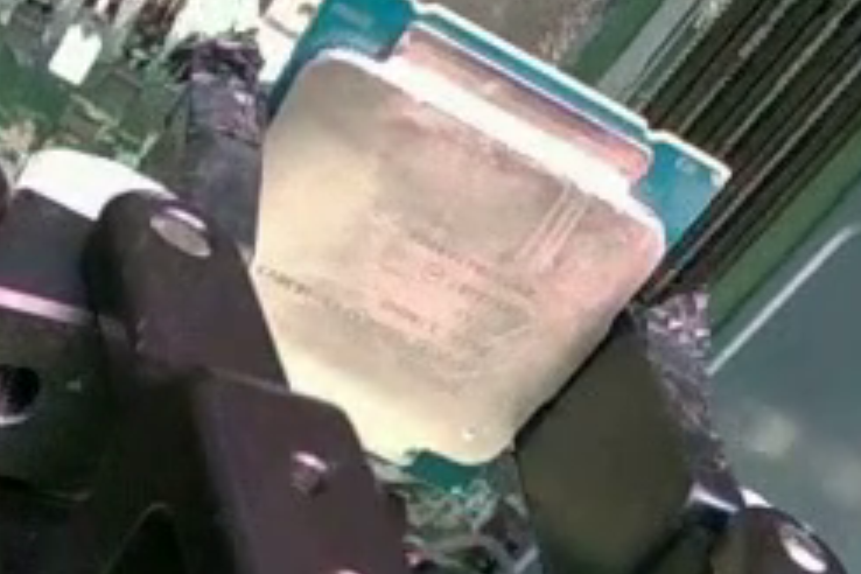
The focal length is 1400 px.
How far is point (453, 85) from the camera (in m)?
0.14
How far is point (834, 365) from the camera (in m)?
0.27
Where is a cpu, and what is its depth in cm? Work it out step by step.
Location: (460, 246)
Edges: (263, 141), (601, 340)
Size in pixels = √((601 - 263)² + (340 - 141)²) = 392 px
Physical size ≈ 4.2 cm
Depth = focal length · physical size / size in pixels = 1400 · 4.2 / 392 = 15.0 cm
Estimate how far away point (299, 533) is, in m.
0.08
